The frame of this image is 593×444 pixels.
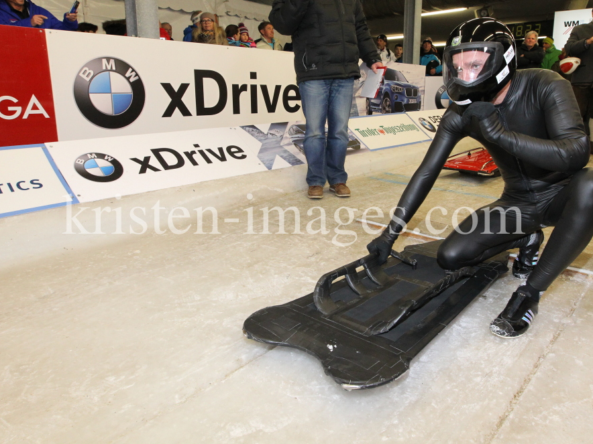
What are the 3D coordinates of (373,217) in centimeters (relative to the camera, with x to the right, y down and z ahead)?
(62, -3, 350)

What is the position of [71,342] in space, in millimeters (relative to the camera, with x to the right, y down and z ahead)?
(-958, 514, 1835)

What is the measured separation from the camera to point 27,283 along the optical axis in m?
2.41

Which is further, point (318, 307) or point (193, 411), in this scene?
point (318, 307)

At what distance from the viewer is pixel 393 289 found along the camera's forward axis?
6.89 ft

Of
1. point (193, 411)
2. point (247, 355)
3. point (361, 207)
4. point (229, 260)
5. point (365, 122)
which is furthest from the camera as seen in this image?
point (365, 122)

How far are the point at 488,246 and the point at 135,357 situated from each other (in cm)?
174

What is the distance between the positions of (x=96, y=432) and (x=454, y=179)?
453cm

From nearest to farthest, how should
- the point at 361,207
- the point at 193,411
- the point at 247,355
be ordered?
the point at 193,411 < the point at 247,355 < the point at 361,207

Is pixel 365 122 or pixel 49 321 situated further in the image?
pixel 365 122

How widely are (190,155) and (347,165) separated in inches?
74.4

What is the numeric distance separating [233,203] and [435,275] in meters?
2.16

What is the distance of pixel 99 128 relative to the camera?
3.80 meters

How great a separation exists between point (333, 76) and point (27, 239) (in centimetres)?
277

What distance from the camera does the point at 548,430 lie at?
4.31 ft

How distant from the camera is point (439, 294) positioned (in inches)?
77.8

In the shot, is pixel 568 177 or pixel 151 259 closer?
pixel 568 177

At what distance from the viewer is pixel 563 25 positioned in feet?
45.9

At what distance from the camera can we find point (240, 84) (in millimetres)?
4742

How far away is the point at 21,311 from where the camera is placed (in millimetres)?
2101

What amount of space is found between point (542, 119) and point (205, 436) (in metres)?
1.84

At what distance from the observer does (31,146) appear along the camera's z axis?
3.34 m

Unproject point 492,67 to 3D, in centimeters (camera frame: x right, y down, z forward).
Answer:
(82, -64, 181)
